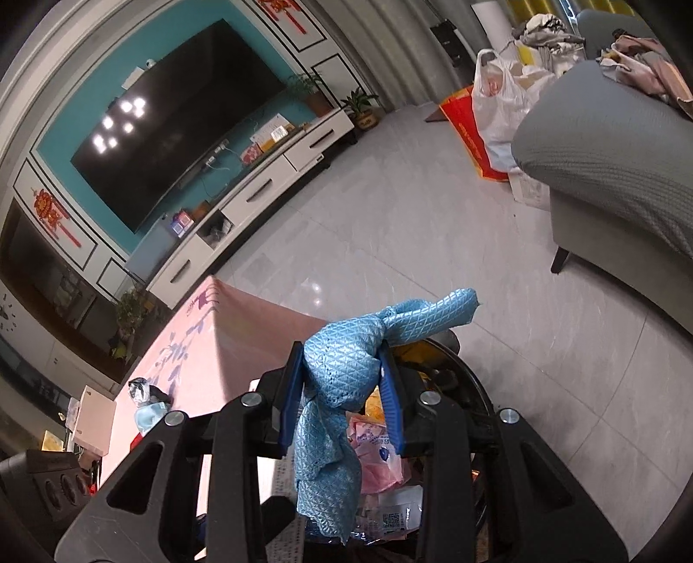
1. For the surface at [247, 243] and the surface at [546, 321], which is farther from the camera?
The surface at [247, 243]
2. how far is the surface at [173, 373] from the surface at [247, 243] in real life
(Unit: m)
Roughly 1.59 meters
3. How much more depth does the surface at [408, 115] have than the surface at [291, 412]? (Unit: m)
Roughly 1.73 meters
4. Let me check the distance from the surface at [142, 154] to the surface at [546, 321]. (Unit: m)
Roughly 2.42 meters
5. Does the surface at [173, 373] sit beyond the 0.7 meters mark from the camera?
Nope
6. How far into the scene is the surface at [145, 111], counting from the camera? (Unit: m)
Roughly 1.27 meters
